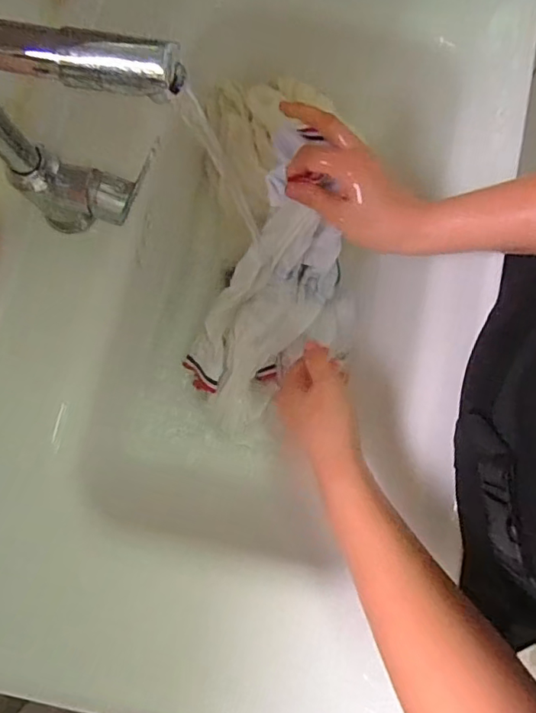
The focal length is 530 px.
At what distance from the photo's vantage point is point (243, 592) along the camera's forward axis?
495 mm

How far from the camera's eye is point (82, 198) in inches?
17.31

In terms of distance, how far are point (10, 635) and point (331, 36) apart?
637 mm

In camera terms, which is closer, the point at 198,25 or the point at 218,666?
the point at 218,666

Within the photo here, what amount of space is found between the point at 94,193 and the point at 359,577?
1.181 ft

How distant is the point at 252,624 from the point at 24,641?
187 mm

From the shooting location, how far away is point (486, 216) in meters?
0.395

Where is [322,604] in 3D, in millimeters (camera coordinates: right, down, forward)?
(49, 215, 486)

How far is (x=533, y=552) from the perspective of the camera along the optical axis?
0.358m

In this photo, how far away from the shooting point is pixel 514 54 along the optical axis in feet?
1.650

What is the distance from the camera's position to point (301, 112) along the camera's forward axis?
0.433 meters

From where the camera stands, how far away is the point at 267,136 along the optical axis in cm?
53.6

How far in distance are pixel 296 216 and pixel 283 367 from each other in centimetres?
16.7

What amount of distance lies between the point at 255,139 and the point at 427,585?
442mm

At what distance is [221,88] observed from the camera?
575 mm

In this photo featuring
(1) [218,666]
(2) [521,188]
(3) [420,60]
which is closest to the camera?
(2) [521,188]

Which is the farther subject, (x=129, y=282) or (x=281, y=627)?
(x=129, y=282)

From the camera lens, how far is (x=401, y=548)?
0.362 metres

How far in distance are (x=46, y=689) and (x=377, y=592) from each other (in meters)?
0.291

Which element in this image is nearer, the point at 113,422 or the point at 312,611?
the point at 312,611

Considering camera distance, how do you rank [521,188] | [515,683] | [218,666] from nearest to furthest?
1. [515,683]
2. [521,188]
3. [218,666]

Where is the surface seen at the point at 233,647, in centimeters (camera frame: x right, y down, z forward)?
(-2.8, 24.5, 47.9)

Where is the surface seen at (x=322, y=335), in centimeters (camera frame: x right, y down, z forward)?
(6.0, -2.5, 57.6)
